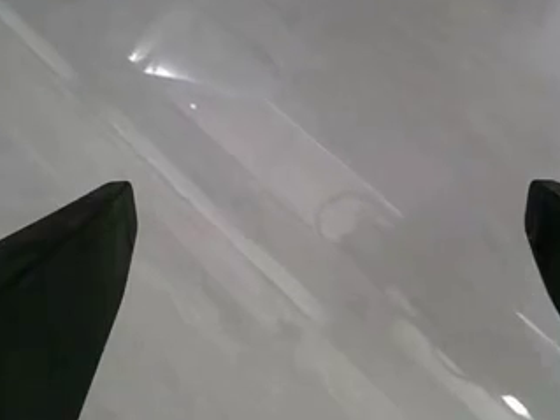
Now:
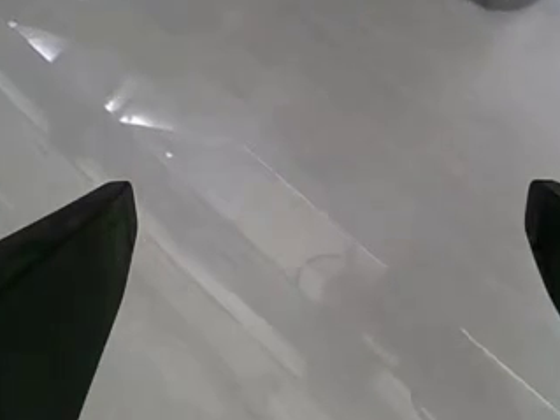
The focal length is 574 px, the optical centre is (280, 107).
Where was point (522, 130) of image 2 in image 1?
out of view
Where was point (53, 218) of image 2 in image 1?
on the gripper
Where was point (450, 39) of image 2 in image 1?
out of view
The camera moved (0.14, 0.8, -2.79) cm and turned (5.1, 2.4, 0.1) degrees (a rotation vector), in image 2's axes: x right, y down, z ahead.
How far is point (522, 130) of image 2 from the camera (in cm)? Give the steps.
Match in image 1: out of view, so can't triangulate
Estimated depth ~ 28.3 cm
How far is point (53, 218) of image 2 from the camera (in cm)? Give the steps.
Match in image 1: it moves with the camera, so can't triangulate
Estimated depth ~ 8.8 cm
